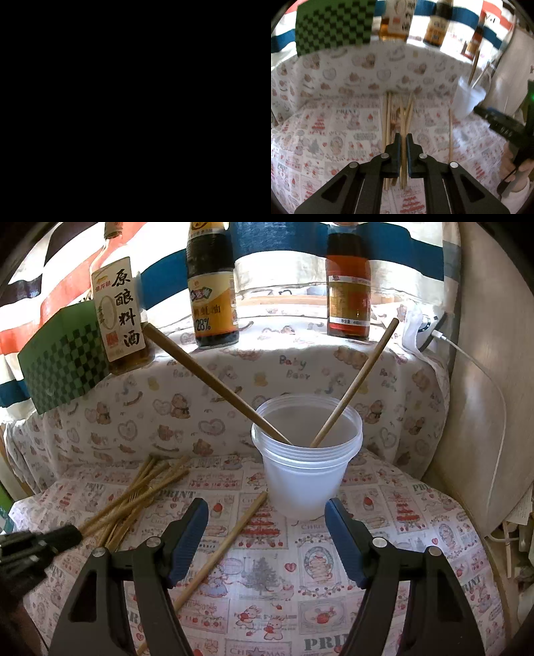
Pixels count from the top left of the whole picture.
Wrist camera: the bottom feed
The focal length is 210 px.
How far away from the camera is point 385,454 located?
279mm

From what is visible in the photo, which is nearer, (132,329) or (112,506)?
(132,329)

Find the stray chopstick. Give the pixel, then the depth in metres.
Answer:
(227, 546), 0.184 metres

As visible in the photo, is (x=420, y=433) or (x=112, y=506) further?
(x=420, y=433)

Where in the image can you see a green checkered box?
(63,359)

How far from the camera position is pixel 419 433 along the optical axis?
0.927 ft

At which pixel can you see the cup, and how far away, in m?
(307, 469), 0.147 m

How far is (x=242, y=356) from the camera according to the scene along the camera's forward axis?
0.209 m

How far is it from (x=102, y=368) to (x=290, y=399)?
0.280m

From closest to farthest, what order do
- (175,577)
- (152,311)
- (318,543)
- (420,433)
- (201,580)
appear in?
1. (175,577)
2. (201,580)
3. (318,543)
4. (152,311)
5. (420,433)

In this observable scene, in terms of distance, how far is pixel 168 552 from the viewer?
66mm

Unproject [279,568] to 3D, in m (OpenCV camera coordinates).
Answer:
(0.012, 0.112, 0.166)

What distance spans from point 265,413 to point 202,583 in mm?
173

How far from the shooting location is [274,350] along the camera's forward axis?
0.682ft

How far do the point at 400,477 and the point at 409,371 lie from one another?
150 mm

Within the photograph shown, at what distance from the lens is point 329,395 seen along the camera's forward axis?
0.238 m

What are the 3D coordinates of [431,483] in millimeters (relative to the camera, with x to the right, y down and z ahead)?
(289, 63, 270)

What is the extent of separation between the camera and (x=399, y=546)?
0.540 ft

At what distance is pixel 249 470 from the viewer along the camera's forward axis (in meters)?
0.272

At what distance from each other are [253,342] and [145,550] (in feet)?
0.789
